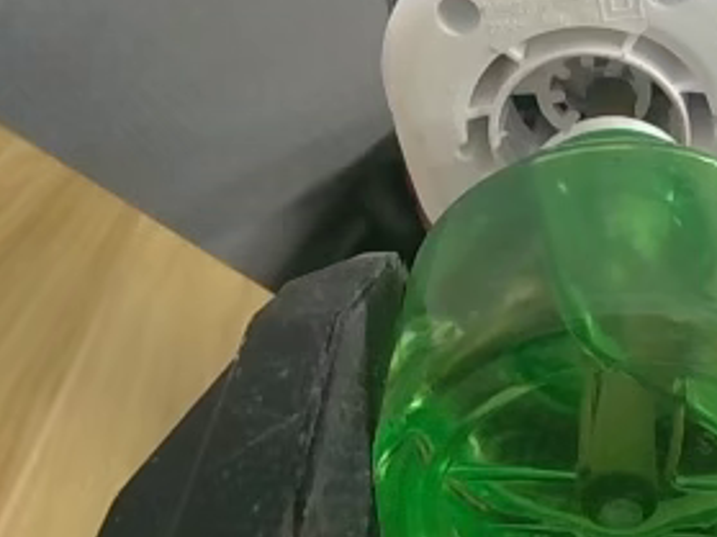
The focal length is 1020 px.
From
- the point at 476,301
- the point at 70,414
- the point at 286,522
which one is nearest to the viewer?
the point at 286,522

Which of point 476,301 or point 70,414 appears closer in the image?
point 476,301

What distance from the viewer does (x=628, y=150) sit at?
9.8cm

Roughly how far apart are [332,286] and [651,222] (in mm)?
30

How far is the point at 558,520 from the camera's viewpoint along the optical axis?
0.091 meters

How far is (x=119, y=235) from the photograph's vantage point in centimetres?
58.7

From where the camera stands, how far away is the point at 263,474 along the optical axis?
66 millimetres

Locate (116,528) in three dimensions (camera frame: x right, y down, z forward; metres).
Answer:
(-0.014, 0.016, 0.066)

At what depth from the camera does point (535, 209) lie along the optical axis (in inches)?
3.86

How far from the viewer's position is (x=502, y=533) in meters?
0.094

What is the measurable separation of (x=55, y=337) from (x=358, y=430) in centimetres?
44.5

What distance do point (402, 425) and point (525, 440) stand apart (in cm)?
1.1

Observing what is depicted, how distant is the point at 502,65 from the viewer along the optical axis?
0.419 ft

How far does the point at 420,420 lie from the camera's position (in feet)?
0.273

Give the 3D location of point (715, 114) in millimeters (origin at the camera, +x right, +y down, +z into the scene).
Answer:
(45, -19, 123)

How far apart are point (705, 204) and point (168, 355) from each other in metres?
0.466

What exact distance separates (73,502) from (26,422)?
4.0cm

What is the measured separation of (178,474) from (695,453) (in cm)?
4.4

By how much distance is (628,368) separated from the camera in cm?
8.7

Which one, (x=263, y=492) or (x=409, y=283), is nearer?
(x=263, y=492)

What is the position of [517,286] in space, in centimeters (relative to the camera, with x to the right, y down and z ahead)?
(1.4, 0.2, 9.2)

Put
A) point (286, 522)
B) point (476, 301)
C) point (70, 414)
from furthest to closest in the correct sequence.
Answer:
point (70, 414) > point (476, 301) > point (286, 522)
